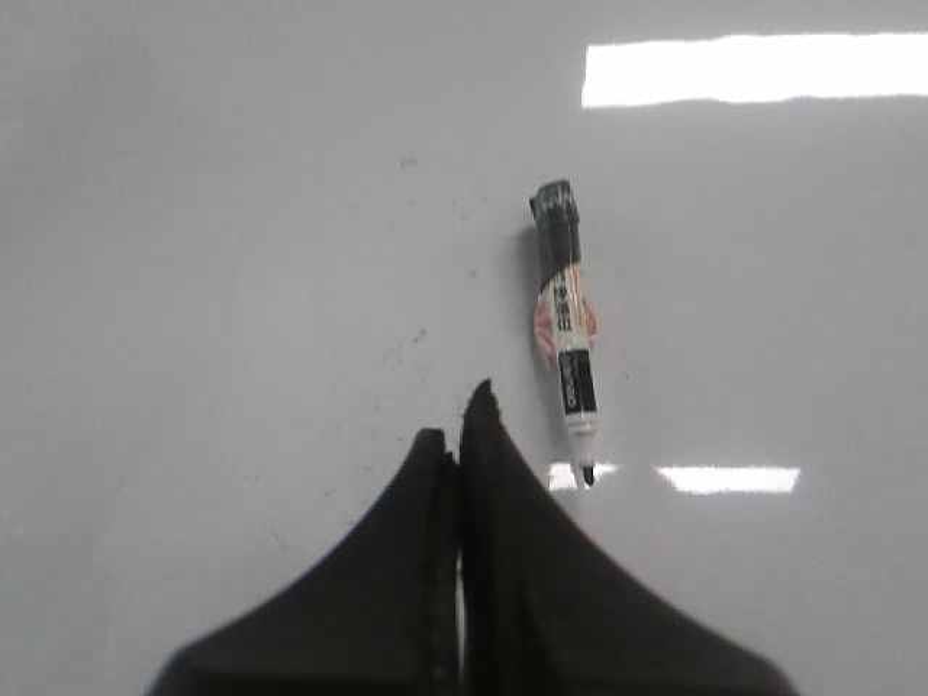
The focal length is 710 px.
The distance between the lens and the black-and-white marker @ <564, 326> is 0.327 m.
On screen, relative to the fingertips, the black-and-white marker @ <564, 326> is higher.
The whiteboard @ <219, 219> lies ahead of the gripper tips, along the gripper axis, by 0.273 m.
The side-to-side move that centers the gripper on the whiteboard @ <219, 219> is 0.124 m to the left.
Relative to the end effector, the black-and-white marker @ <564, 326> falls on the right.
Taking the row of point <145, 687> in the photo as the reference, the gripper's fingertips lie above it.
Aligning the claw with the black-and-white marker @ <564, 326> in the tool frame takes 0.049 m to the right and 0.046 m down.
